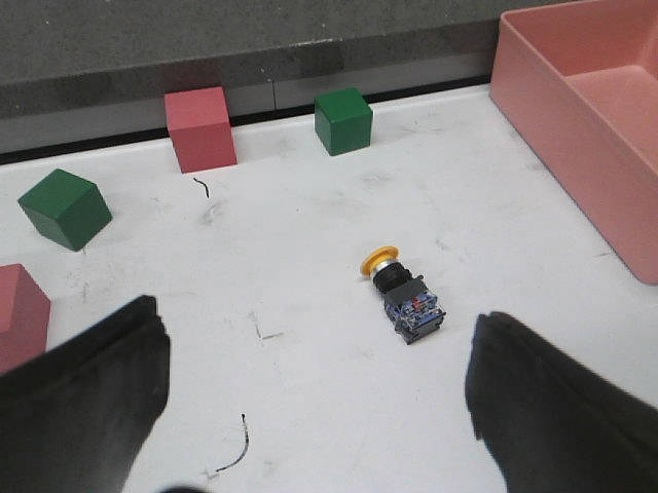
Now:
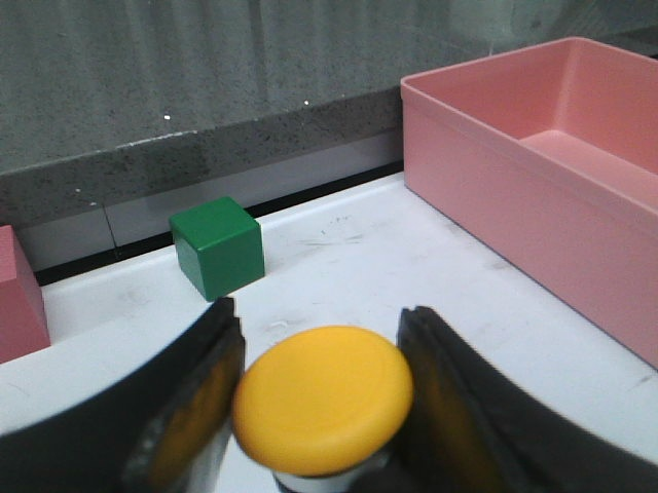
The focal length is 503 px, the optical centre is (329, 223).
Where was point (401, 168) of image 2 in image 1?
[489, 81]
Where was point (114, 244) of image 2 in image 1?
[275, 108]
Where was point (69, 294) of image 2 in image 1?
[247, 135]
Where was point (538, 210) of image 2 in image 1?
[569, 132]
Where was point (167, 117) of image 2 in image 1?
[323, 25]
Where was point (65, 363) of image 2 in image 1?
[247, 175]
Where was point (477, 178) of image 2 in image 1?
[536, 101]
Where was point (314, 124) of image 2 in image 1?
[425, 40]
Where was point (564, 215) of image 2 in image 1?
[583, 139]
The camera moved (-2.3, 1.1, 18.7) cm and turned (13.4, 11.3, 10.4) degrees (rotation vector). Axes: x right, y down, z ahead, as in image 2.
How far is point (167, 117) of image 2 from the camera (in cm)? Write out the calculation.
In image 1: (323, 25)
Lens distortion: small
With the camera's turn undone = (323, 25) rotated by (-13.4, -11.3, -10.4) degrees = (201, 161)
Parallax in y = 161 - 117 = 44 px
Pixels from centre = 161 - 223 = -62 px
Depth = (focal length * move down - pixels from centre * move ahead) / parallax = (503 * 1.1 - (-62) * 18.7) / 44 = (553.3 - (-1159.4)) / 44 = 1712.7 / 44 = 38.9 cm
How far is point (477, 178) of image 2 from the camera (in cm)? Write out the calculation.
In image 1: (536, 101)
Lens distortion: small
With the camera's turn undone = (536, 101) rotated by (-13.4, -11.3, -10.4) degrees = (410, 200)
Parallax in x = 410 - 477 = -67 px
Pixels from centre = 410 - 329 = 81 px
Depth = (focal length * move right - pixels from centre * move ahead) / parallax = (503 * (-2.3) - 81 * 18.7) / (-67) = (-1156.9 - 1514.7) / (-67) = -2671.6 / (-67) = 39.9 cm
